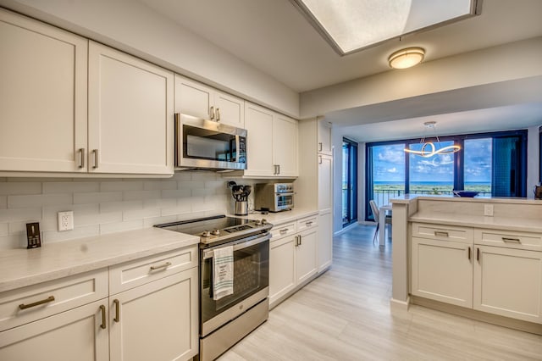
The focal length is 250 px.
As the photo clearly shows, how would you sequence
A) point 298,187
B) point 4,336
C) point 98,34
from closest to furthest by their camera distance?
point 4,336 < point 98,34 < point 298,187

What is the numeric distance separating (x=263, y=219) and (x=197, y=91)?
4.38 feet

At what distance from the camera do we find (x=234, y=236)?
1.95 m

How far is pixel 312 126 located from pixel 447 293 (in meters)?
2.39

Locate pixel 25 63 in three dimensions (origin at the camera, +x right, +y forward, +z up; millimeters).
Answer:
(-1264, 1290, 605)

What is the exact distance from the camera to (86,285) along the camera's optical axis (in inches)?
49.1

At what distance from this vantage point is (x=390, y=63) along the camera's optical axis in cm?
240

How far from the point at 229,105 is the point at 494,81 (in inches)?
93.9

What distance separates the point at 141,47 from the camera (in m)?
1.67

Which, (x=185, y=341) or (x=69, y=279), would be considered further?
(x=185, y=341)

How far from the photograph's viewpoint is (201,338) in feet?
5.79

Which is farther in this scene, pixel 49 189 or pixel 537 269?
pixel 537 269

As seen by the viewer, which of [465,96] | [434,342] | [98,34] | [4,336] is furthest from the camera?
[465,96]

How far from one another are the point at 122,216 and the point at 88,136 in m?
0.69

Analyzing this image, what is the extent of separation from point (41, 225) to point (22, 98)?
773 mm

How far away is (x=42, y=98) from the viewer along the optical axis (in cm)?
134

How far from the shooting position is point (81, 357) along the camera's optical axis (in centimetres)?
124

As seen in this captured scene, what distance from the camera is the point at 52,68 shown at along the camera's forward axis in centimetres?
137

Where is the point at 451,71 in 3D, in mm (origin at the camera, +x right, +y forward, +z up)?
(1708, 2363, 1028)

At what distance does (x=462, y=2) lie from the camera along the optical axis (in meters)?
1.61

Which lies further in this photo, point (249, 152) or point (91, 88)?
point (249, 152)

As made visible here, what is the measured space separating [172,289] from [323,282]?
7.17ft

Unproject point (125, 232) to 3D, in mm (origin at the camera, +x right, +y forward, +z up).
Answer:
(-1104, 1902, -396)
